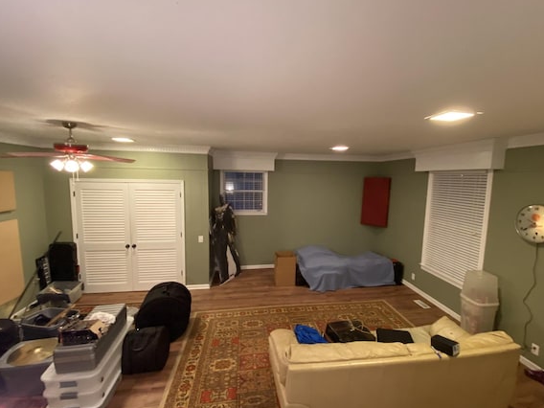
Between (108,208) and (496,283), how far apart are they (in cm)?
592

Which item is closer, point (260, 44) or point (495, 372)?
point (260, 44)

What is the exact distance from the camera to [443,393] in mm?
1980

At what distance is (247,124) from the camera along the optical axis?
2654 mm

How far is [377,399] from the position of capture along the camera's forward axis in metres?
1.92

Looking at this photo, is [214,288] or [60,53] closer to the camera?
[60,53]

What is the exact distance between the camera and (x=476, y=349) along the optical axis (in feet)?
6.54

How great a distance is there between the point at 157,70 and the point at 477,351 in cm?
294

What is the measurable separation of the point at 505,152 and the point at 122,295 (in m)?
6.20

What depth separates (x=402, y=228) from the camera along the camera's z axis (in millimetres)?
5251

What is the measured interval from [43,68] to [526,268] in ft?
15.3

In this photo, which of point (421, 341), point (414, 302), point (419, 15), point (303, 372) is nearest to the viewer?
point (419, 15)

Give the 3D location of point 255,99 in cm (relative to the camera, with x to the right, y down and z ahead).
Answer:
(-11, -71, 178)

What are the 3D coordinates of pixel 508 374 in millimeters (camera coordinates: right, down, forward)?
(1933, 1388, 2026)

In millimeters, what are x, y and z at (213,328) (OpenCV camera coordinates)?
(-816, 1750, 3699)

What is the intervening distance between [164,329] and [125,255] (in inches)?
85.3

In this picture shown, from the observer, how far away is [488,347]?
2.01 meters

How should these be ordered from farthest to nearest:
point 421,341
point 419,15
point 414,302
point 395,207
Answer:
point 395,207, point 414,302, point 421,341, point 419,15

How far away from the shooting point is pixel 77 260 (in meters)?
4.62

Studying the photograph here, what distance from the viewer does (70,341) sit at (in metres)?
2.45

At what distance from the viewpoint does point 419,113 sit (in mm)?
2029

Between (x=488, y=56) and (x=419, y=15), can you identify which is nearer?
(x=419, y=15)

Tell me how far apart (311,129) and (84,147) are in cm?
231
